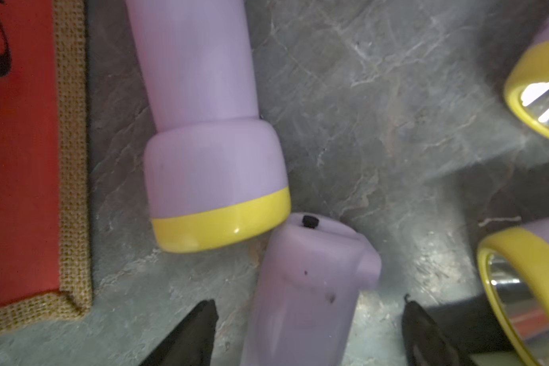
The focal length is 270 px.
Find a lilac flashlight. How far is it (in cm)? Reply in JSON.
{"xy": [302, 310], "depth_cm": 8.5}
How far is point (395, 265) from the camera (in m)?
0.113
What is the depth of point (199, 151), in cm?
7.4
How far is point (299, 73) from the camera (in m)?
0.109
